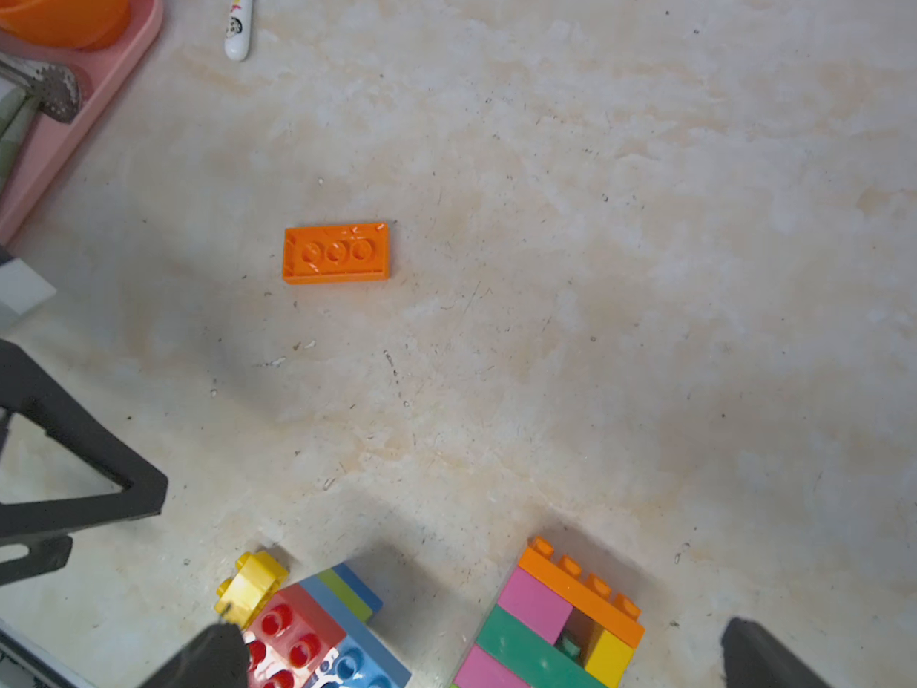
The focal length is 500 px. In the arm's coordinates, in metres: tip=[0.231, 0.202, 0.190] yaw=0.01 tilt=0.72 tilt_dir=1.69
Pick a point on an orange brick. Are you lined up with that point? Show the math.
Orange brick: pixel (324, 252)
Where the gripper would land if lowered vertically: (519, 540)
Offset right in the image ≈ -0.116 m
Offset up in the image ≈ 0.151 m
Image right, in the arm's axes = (cos(yaw), sin(yaw)) = (cos(0.01), sin(0.01)) = (1.000, 0.010)
Image up, in the arm's axes = (-sin(yaw), cos(yaw)) = (-0.010, 1.000)
Move = offset right * image right + offset up * image up = -0.116 * (1.000, 0.010) + 0.151 * (-0.010, 1.000) = (-0.118, 0.150) m
Goal = tip + move = (0.231, 0.202) + (-0.118, 0.150) = (0.113, 0.352) m
Length of the move = sqrt((-0.118)^2 + 0.150^2) = 0.191 m
Lined up (within 0.02 m)? 0.191 >= 0.02, so no
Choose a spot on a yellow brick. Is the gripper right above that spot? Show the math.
Yellow brick: pixel (610, 654)
Where the gripper would land if lowered vertically: (519, 540)
Offset right in the image ≈ 0.042 m
Offset up in the image ≈ -0.041 m
Image right, in the arm's axes = (cos(yaw), sin(yaw)) = (cos(0.01), sin(0.01)) = (1.000, 0.010)
Image up, in the arm's axes = (-sin(yaw), cos(yaw)) = (-0.010, 1.000)
Move = offset right * image right + offset up * image up = 0.042 * (1.000, 0.010) + (-0.041) * (-0.010, 1.000) = (0.042, -0.041) m
Goal = tip + move = (0.231, 0.202) + (0.042, -0.041) = (0.273, 0.161) m
Length of the move = sqrt(0.042^2 + (-0.041)^2) = 0.059 m
Lined up (within 0.02 m)? 0.059 >= 0.02, so no
